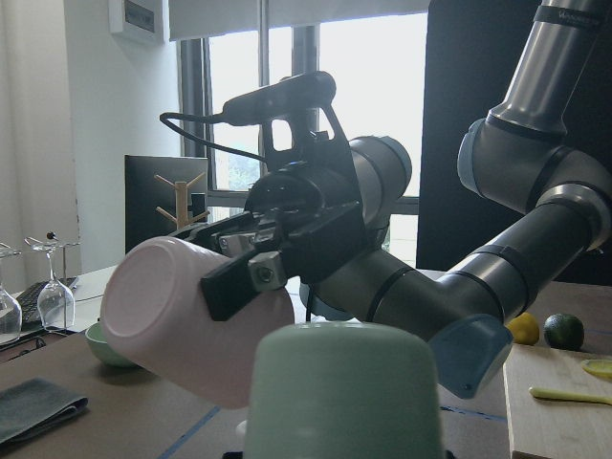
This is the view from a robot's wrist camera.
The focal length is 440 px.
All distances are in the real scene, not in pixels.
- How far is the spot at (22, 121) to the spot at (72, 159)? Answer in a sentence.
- Measured point to point, the spot at (22, 121) and the spot at (72, 159) are 13.2 inches apart.
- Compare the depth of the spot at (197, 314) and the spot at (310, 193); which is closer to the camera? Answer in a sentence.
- Between the spot at (197, 314) and the spot at (310, 193), the one closer to the camera is the spot at (197, 314).
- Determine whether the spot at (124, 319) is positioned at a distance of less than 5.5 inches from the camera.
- No.
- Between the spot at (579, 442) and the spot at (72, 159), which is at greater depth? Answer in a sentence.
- When the spot at (579, 442) and the spot at (72, 159) are compared by camera distance, the farther is the spot at (72, 159).
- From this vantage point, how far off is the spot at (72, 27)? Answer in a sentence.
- The spot at (72, 27) has a depth from the camera of 86.0 inches.
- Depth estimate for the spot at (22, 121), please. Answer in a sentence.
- The distance from the camera to the spot at (22, 121) is 88.8 inches.
